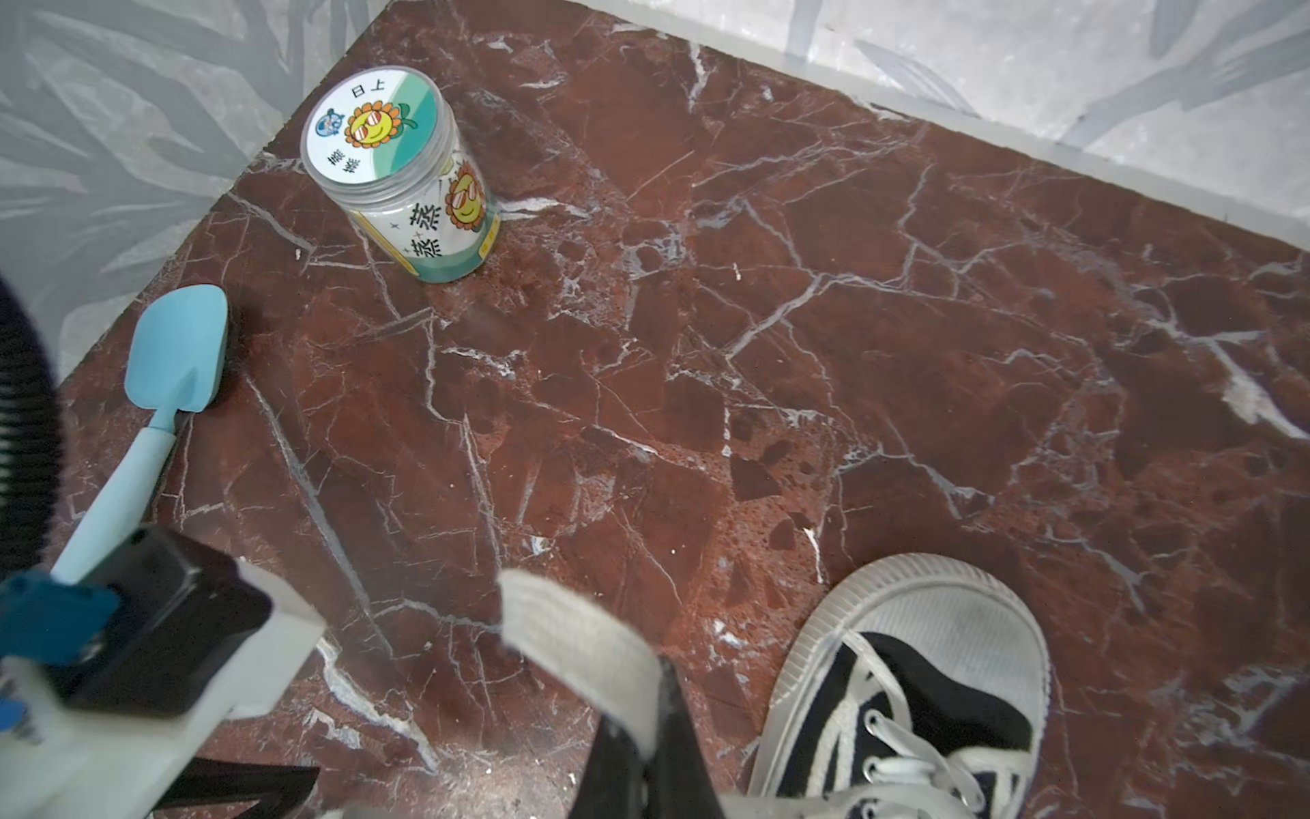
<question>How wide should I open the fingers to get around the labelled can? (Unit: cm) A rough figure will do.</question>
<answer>8 cm</answer>
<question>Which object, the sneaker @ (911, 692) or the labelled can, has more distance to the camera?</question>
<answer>the labelled can</answer>
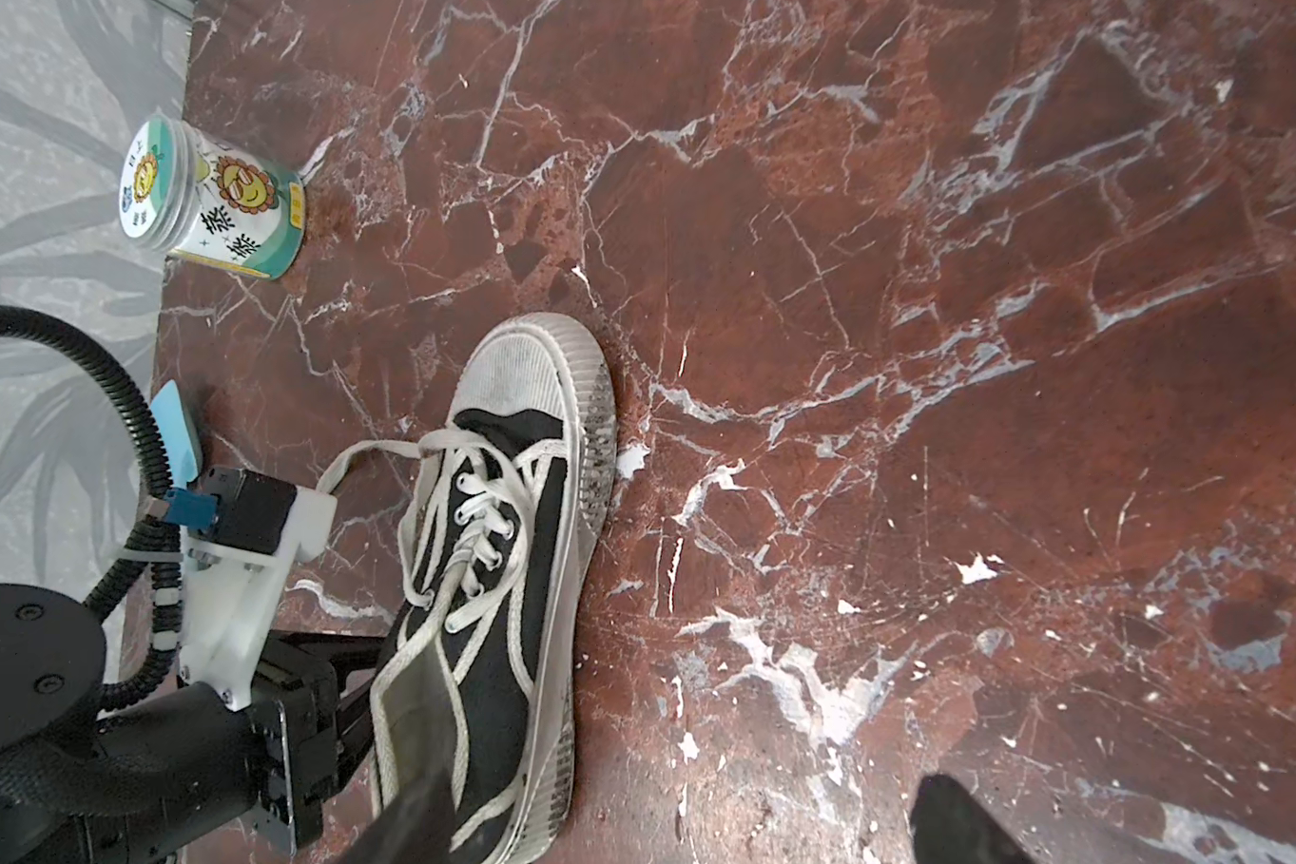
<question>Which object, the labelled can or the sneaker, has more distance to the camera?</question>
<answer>the labelled can</answer>
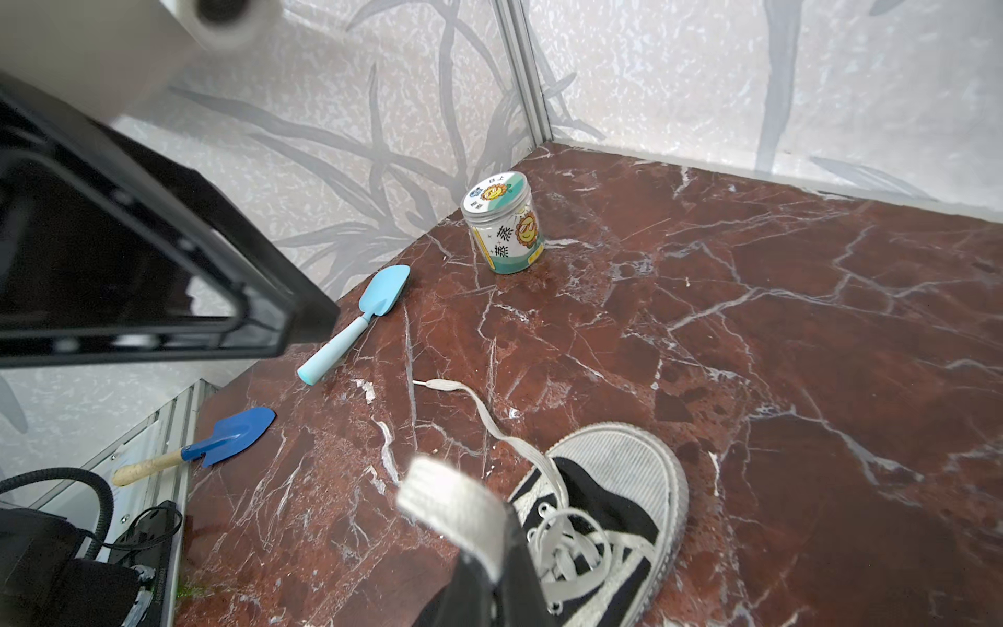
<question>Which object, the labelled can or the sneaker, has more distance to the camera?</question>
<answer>the labelled can</answer>
